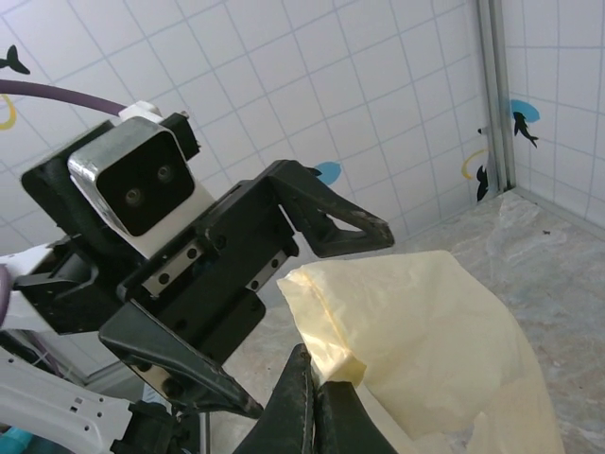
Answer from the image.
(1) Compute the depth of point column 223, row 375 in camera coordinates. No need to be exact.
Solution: 14 cm.
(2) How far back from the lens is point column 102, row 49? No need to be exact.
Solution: 54 cm.
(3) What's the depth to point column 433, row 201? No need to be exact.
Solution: 82 cm.
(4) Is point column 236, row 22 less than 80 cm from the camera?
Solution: Yes.
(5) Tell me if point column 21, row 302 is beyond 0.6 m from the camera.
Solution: No.
